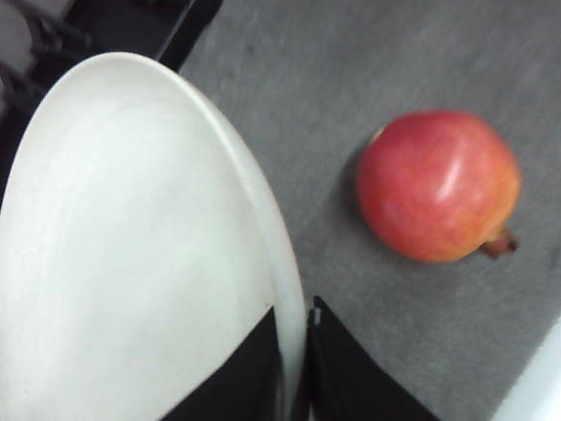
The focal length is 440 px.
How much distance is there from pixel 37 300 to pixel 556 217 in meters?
0.28

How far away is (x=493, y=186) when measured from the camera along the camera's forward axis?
202mm

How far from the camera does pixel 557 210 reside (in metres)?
0.25

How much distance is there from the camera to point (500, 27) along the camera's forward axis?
0.907 feet

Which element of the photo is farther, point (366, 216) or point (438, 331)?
point (438, 331)

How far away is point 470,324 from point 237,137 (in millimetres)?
203

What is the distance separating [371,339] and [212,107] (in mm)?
193

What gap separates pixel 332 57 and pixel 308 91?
0.03 metres

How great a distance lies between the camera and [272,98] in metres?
0.32

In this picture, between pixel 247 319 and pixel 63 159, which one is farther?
pixel 63 159

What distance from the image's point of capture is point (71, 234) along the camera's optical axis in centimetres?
21.9

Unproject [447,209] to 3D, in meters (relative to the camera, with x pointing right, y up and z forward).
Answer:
(0.077, 0.000, 0.202)

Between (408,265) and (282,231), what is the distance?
0.600 feet

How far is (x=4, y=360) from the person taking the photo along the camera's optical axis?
23.6 centimetres

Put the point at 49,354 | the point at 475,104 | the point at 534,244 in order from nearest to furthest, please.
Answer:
the point at 49,354, the point at 534,244, the point at 475,104

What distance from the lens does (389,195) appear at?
8.42 inches

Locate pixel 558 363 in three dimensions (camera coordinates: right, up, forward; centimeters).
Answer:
(15.0, -8.3, 23.6)

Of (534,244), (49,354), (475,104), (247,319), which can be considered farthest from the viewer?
(475,104)

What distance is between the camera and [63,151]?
0.21m

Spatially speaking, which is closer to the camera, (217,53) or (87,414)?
(87,414)

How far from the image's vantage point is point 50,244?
0.23 m

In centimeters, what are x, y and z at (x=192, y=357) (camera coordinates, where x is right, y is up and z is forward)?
(-3.1, -5.1, 15.8)

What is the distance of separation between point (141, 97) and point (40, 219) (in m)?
0.10
